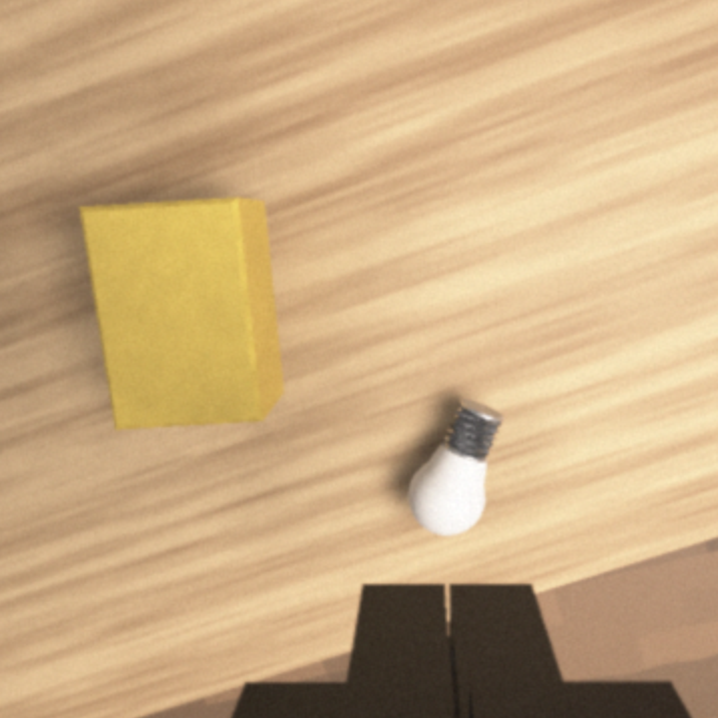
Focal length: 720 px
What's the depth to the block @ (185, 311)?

roughly 18 centimetres

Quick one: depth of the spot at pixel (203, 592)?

roughly 23 centimetres

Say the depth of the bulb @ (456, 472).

roughly 20 centimetres

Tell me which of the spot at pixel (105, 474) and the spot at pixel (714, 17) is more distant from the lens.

the spot at pixel (105, 474)

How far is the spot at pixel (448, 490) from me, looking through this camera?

roughly 20 centimetres

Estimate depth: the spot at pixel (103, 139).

roughly 21 centimetres

